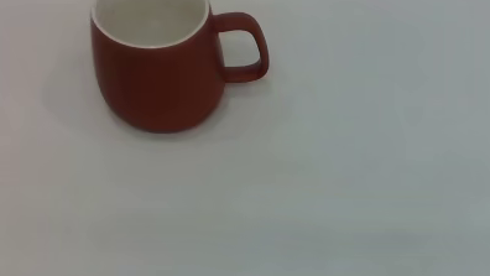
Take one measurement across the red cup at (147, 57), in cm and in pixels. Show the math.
Physical size ~ 10.6 cm
Opposite edges: (102, 91), (210, 12)
Size in pixels = sqrt((210 - 102)**2 + (91 - 12)**2) = 134 px
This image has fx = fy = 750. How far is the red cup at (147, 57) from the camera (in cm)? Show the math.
Distance = focal length * physical size / size in pixels = 750 * 10.6 / 134 = 59.3 cm
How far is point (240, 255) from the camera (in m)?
0.541
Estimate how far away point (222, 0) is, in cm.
67.1
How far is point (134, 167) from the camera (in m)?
0.571
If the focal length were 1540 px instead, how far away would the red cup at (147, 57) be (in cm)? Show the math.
Distance = focal length * physical size / size in pixels = 1540 * 10.6 / 134 = 121.8 cm
